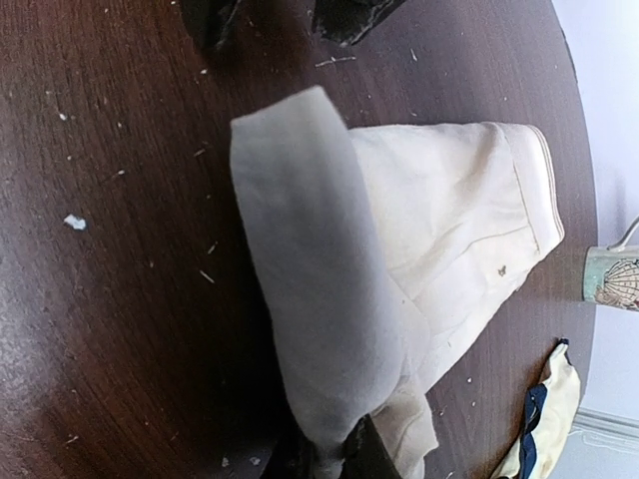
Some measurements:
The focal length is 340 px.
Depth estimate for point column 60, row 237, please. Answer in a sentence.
The camera is separated from point column 60, row 237 by 5.7 cm.

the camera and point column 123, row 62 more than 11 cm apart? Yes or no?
No

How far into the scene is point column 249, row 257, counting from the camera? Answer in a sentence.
In this image, the depth of point column 249, row 257 is roughly 8.5 cm.

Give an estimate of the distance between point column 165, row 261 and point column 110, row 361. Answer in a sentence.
The distance of point column 165, row 261 from point column 110, row 361 is about 2.8 cm.

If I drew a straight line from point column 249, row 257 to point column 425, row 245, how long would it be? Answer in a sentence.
The segment joining point column 249, row 257 and point column 425, row 245 has a length of 5.2 cm.

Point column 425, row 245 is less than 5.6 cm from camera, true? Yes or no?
No

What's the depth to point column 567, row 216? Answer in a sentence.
Along the camera's viewing axis, point column 567, row 216 is 26.9 cm out.

